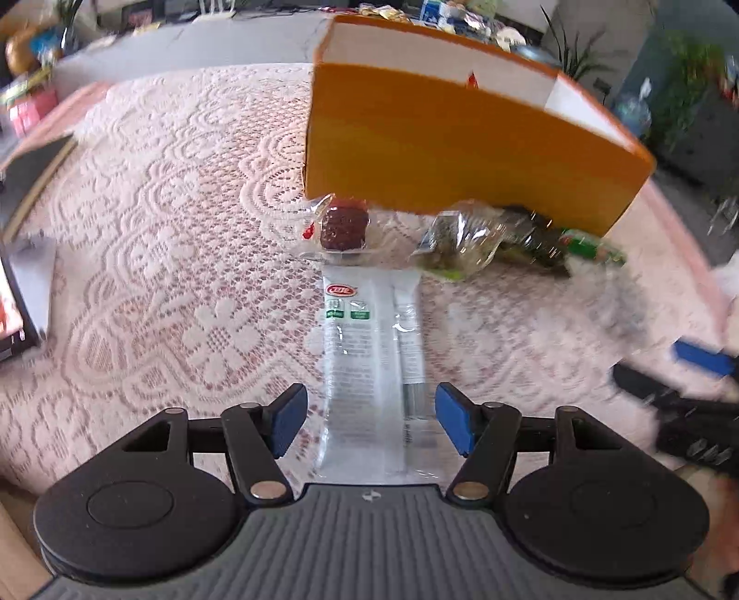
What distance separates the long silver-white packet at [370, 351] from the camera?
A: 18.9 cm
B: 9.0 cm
A
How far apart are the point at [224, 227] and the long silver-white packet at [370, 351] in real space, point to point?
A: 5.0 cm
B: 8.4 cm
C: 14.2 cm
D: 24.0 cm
C
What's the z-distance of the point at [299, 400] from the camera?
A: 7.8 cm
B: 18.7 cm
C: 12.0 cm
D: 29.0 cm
C
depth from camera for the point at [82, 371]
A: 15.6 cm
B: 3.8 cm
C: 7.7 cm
A
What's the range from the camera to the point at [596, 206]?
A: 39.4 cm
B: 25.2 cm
B
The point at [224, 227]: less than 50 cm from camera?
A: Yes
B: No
A
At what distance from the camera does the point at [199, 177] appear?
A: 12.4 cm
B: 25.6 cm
B
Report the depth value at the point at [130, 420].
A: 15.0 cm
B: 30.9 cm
A
